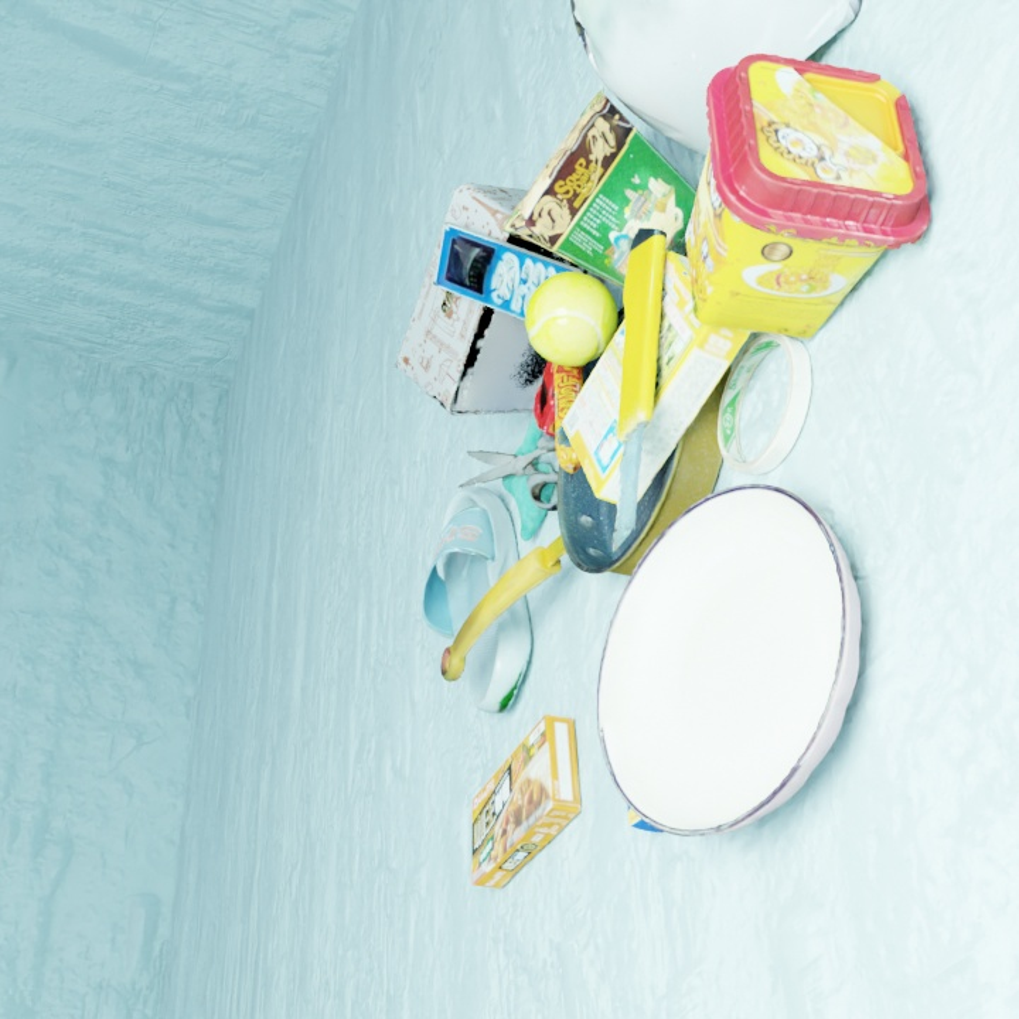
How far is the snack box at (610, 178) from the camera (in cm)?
91.9
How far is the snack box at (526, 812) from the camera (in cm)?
98.2
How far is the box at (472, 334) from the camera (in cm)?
112.3
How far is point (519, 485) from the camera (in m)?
1.101
